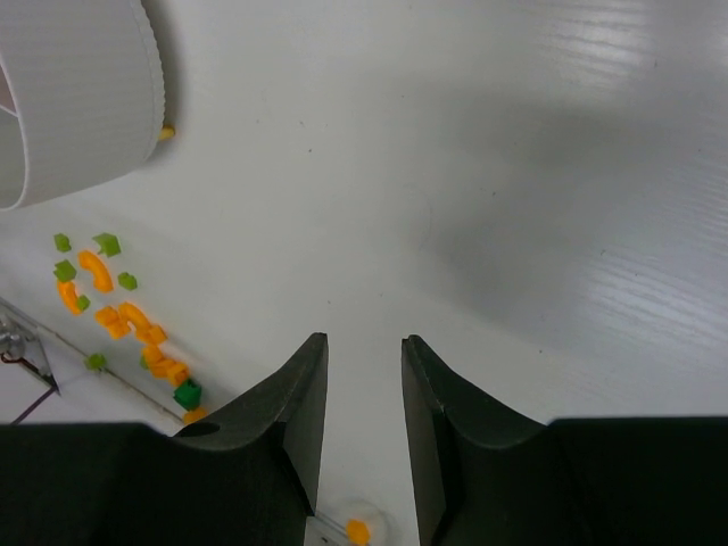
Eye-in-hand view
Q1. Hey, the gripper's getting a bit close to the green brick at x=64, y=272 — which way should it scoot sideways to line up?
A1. left

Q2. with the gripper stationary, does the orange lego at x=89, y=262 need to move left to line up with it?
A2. No

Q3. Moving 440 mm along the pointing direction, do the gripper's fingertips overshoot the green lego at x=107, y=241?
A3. Yes

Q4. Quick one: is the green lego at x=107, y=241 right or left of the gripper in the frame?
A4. left

